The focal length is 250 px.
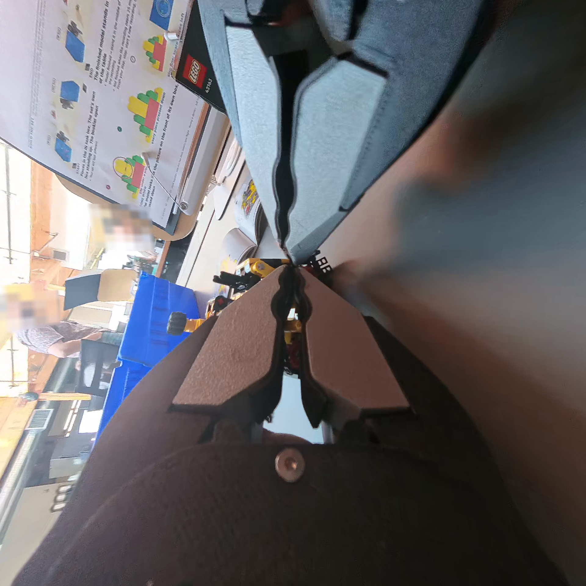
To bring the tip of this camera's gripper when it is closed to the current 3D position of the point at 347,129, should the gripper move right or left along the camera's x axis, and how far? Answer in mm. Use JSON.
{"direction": "right", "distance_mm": 17}

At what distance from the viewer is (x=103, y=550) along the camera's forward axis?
40 mm

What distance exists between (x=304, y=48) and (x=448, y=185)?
0.079 m

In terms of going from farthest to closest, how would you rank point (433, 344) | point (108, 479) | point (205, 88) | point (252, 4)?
point (205, 88) → point (433, 344) → point (252, 4) → point (108, 479)

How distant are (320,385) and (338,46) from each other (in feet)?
0.376

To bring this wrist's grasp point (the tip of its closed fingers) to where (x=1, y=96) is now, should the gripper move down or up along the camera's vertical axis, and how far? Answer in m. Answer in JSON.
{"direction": "up", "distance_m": 0.280}

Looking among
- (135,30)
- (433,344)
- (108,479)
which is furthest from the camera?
(135,30)

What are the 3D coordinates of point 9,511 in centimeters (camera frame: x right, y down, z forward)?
(-486.2, 375.3, 421.4)

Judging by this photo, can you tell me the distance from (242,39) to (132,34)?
15.26 inches

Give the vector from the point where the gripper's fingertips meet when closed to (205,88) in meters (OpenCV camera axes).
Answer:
(-0.094, -0.207, 0.115)

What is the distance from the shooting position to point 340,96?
0.070 m

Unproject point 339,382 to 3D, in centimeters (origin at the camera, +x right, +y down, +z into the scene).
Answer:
(1.3, 2.6, 7.1)

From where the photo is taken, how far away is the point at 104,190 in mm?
390

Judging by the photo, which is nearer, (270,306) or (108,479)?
(108,479)

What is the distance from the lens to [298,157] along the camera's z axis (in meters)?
0.092

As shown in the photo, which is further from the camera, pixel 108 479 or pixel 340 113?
pixel 340 113

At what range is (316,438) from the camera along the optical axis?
14.1 centimetres

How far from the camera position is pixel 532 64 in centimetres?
9.3

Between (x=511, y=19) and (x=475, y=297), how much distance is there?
0.119 metres

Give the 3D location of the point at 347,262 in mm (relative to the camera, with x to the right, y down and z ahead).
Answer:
(34, -19, 152)

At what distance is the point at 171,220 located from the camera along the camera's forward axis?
1.306 ft

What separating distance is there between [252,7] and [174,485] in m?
0.123

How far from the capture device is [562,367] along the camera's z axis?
0.228ft

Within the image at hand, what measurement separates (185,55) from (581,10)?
29.7cm

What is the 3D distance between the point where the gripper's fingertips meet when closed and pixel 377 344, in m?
0.082

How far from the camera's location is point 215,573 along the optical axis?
0.123ft

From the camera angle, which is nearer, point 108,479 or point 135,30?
point 108,479
